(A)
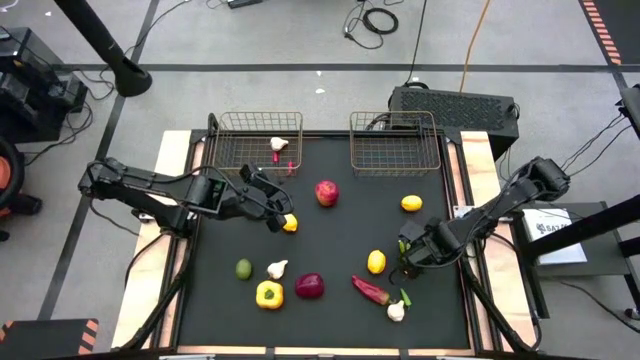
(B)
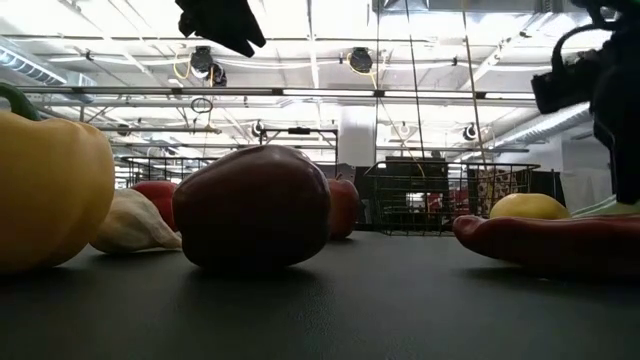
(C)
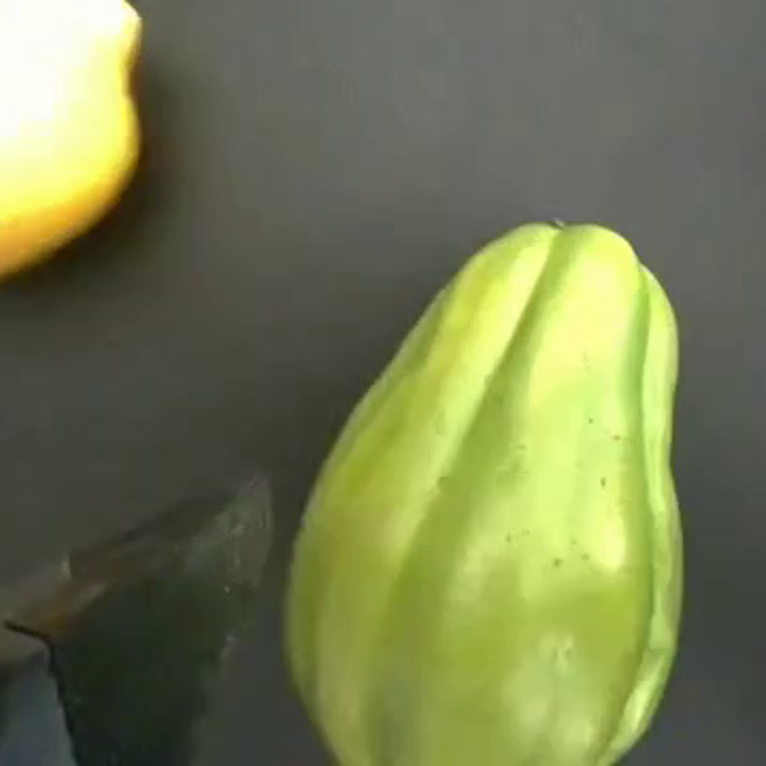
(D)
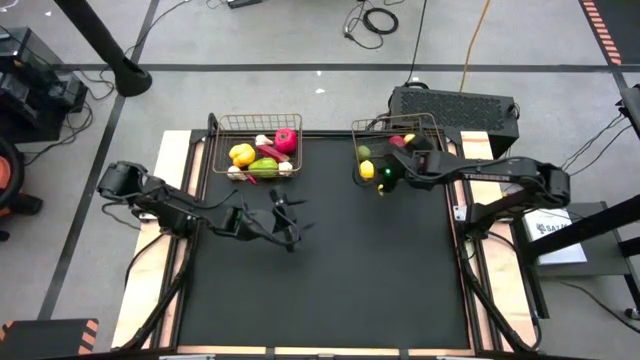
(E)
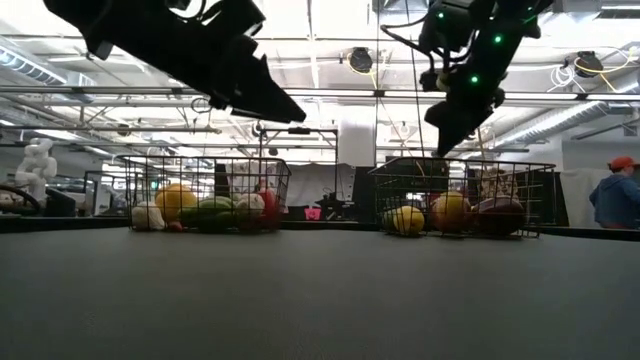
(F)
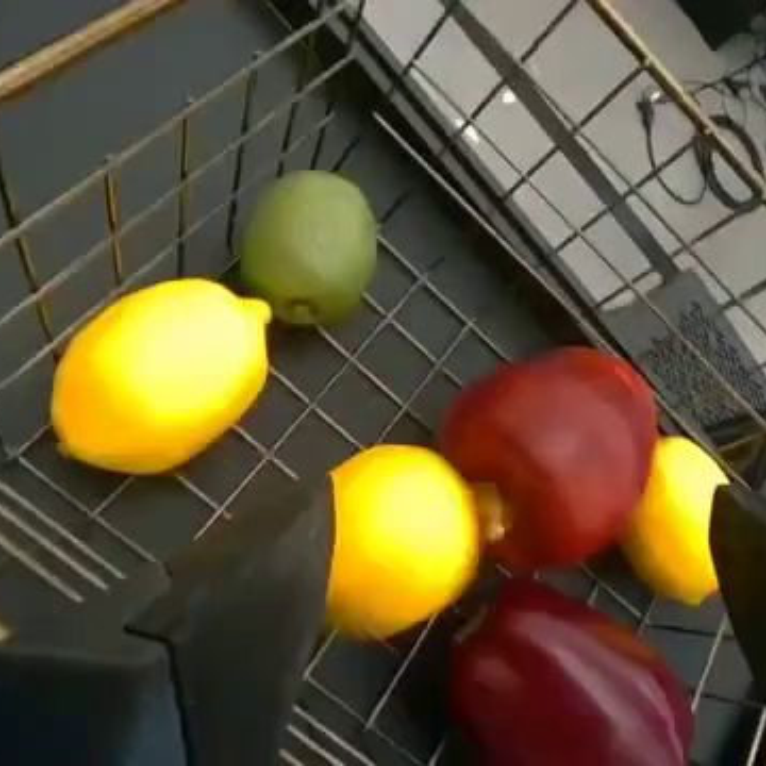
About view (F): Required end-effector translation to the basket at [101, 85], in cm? The basket at [101, 85] is 14.9 centimetres to the left, 7.1 centimetres up and 18.7 centimetres forward.
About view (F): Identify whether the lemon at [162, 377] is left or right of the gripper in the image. The lemon at [162, 377]? left.
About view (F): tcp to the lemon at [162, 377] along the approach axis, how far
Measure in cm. The lemon at [162, 377]: 8.9 centimetres.
